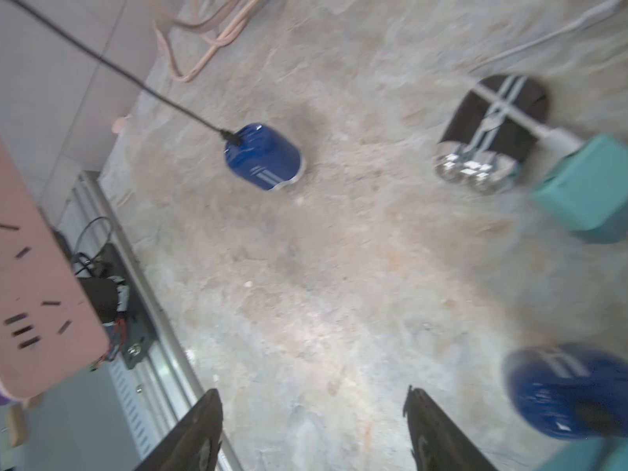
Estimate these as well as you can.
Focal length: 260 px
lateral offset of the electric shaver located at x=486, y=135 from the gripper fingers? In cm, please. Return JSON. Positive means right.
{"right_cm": 11.4}
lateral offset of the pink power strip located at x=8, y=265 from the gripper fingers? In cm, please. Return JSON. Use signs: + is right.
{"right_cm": -15.3}
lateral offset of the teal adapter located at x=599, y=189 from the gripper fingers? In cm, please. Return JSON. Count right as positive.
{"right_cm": 15.9}
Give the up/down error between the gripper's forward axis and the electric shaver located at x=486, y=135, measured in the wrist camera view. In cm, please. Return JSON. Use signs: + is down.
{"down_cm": -7.3}
